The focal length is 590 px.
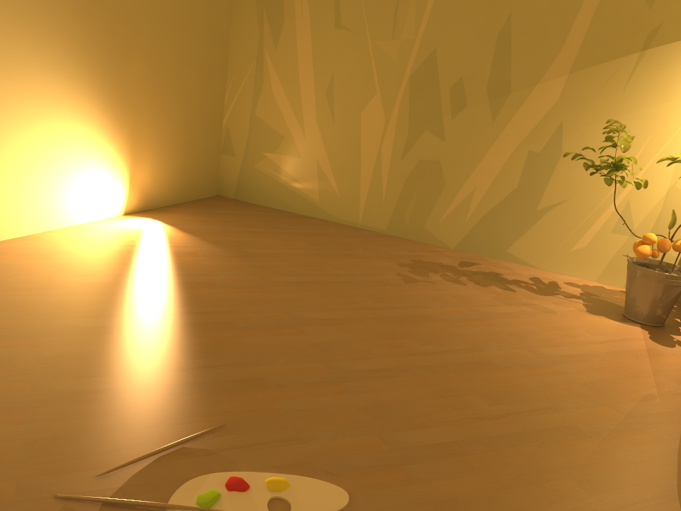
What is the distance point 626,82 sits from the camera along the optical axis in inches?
114

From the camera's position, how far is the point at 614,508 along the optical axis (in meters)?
1.34

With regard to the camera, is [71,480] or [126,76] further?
[126,76]

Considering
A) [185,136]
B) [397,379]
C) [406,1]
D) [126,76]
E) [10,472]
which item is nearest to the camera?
[10,472]

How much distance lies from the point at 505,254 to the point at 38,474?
8.70ft

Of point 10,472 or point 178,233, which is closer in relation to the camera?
point 10,472

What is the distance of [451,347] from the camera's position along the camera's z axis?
2.07m

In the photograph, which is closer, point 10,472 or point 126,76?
point 10,472

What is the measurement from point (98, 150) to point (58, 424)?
72.9 inches

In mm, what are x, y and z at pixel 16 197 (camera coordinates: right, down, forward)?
(-1381, -245, 2512)

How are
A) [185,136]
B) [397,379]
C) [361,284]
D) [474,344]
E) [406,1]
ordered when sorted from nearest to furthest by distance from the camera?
[397,379] < [474,344] < [361,284] < [406,1] < [185,136]

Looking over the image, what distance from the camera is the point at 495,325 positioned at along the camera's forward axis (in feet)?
7.65

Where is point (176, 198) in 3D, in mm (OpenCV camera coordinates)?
(-985, -342, 3543)

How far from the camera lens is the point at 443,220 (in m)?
3.40

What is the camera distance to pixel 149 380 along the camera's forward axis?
1.59 m

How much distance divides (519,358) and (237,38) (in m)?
2.64

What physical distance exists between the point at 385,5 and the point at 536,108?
101 cm

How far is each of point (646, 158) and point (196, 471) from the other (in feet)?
8.73

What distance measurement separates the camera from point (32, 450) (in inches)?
49.5

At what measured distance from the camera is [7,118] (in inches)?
94.1

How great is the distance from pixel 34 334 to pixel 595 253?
2657mm

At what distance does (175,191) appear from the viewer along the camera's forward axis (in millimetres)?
3524

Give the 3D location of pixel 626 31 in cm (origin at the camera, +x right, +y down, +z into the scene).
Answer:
(139, -109, 286)
